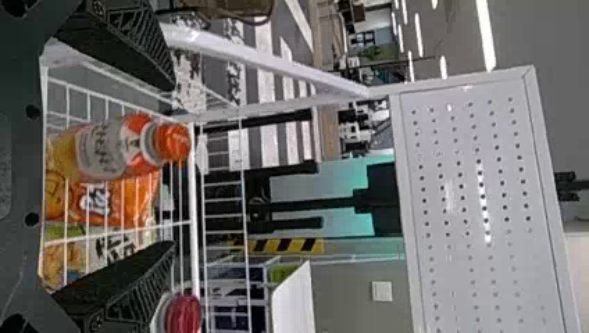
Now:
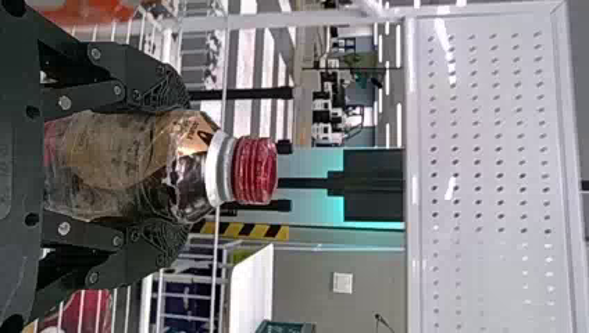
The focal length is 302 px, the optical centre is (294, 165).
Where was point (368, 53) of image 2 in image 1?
[389, 44]
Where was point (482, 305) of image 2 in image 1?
out of view
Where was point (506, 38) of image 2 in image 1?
[483, 105]
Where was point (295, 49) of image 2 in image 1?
[313, 53]
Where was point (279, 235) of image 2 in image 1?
[315, 248]
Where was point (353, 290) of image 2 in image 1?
[393, 298]
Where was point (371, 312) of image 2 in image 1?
hidden
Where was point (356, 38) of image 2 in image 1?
[374, 30]
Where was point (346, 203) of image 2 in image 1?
[374, 218]
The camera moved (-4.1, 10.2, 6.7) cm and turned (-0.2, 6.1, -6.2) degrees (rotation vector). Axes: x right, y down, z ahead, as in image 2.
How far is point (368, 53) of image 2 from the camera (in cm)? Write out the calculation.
In image 1: (389, 44)
Lens distortion: small
Corrected for the turn = (389, 44) rotated by (0.2, -6.1, 6.2) degrees = (367, 55)
Shift in y = 55 - 53 = 2 px, too small to triangulate
Estimated depth ≈ 898.0 cm
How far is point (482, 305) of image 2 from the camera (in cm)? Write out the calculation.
In image 1: out of view, so can't triangulate
Estimated depth ≈ 34.5 cm
